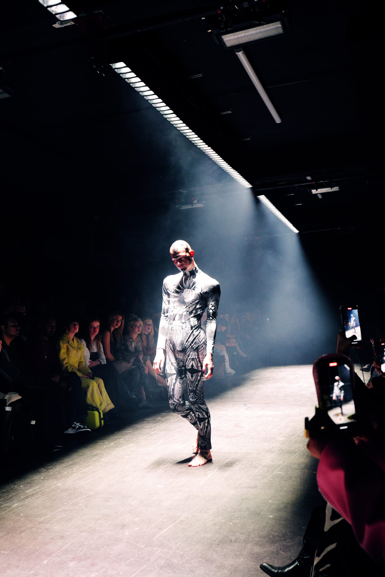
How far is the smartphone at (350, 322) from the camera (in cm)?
219.0
